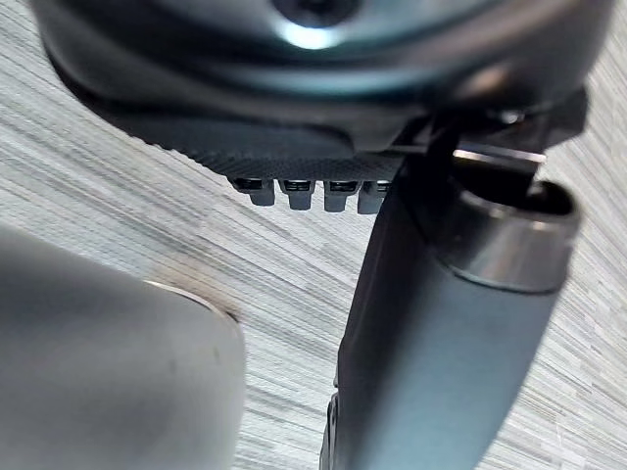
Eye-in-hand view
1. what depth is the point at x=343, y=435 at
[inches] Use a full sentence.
The estimated depth of the point at x=343, y=435 from the camera is 2.5 in.
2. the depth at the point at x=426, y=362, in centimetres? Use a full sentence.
The point at x=426, y=362 sits 4.6 cm from the camera.
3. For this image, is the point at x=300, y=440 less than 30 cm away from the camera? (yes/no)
no
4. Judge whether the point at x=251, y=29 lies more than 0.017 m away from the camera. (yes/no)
yes
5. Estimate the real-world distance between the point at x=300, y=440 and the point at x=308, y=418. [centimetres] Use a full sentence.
The straight-line distance between the point at x=300, y=440 and the point at x=308, y=418 is 4.5 cm.
